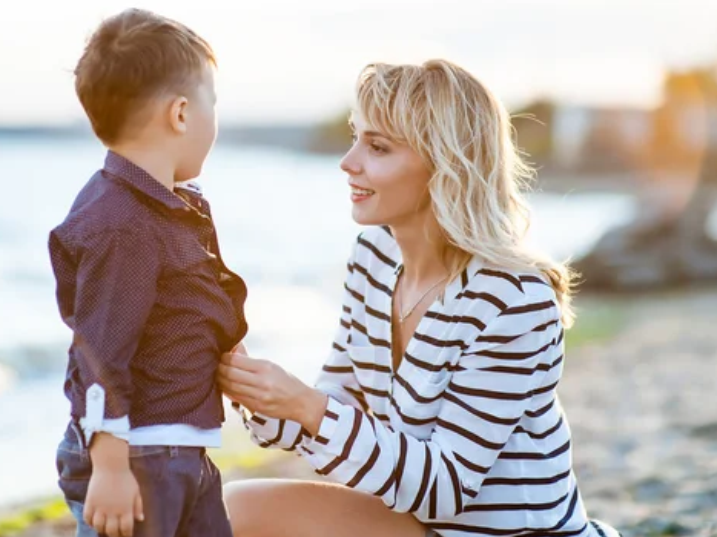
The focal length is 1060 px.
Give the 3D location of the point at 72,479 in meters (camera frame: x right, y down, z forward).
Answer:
(-0.61, 0.45, 2.28)

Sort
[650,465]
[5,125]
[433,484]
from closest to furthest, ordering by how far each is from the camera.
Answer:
[433,484] < [650,465] < [5,125]

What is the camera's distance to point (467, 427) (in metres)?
2.63

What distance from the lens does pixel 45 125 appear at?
41873 mm

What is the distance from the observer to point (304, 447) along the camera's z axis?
8.85 ft

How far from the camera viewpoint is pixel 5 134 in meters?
43.0

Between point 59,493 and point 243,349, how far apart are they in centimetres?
329

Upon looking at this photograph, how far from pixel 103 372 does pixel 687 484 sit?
3705 mm

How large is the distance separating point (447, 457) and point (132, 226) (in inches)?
38.4

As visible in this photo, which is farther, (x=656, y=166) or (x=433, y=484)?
(x=656, y=166)

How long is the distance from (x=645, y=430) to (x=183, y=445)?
199 inches

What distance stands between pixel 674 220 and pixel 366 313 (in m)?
15.1

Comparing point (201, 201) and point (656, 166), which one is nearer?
point (201, 201)

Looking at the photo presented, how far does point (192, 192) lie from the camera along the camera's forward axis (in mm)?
2455

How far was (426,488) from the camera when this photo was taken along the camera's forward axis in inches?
102

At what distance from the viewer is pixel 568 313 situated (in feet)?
9.63

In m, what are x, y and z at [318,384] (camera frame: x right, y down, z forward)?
(-0.12, 0.35, 3.26)

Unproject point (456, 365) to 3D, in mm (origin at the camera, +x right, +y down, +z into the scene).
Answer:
(249, 247, 2715)

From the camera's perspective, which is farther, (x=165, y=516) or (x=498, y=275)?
(x=498, y=275)

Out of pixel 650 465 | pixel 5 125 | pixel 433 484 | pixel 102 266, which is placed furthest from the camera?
pixel 5 125

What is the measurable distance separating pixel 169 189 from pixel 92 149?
48.8m

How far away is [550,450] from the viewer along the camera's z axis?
274cm

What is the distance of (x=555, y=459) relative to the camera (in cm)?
275
